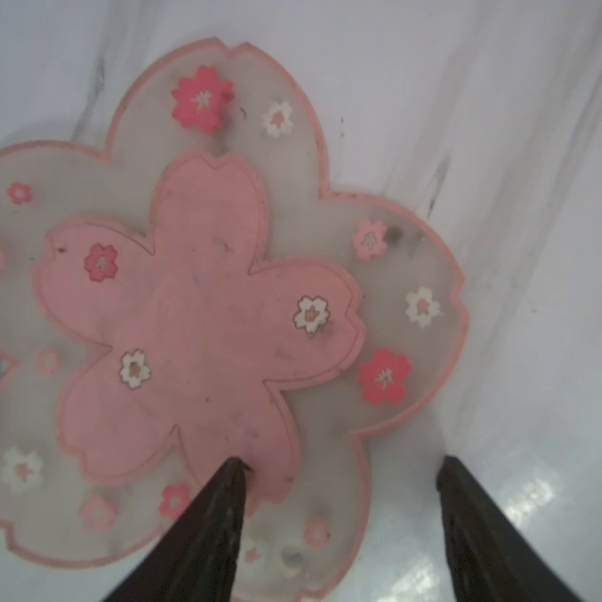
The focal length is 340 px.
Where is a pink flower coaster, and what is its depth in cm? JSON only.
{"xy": [212, 310], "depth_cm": 10.2}
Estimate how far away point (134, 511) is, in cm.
10.5
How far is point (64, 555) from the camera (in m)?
0.107
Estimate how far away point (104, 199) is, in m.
0.104
